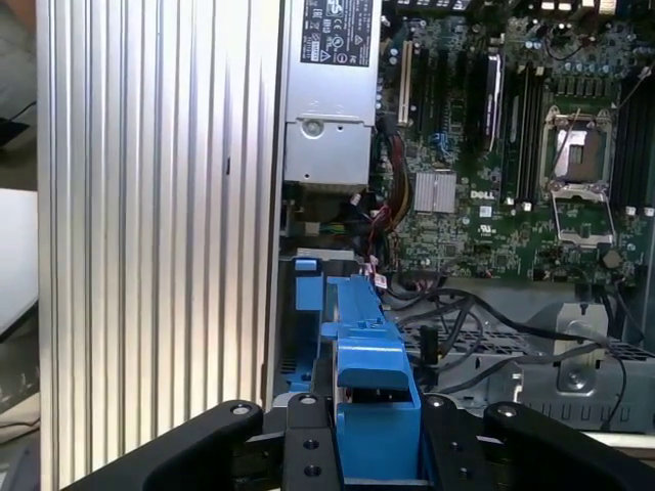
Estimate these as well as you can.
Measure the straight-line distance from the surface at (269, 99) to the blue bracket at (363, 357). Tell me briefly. About 0.413 metres.
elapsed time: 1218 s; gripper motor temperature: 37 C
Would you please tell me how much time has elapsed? 1218 seconds
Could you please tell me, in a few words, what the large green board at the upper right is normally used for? Connecting a computer's components
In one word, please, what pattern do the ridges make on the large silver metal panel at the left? Stripes
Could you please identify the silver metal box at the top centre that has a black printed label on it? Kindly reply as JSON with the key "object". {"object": "power supply"}
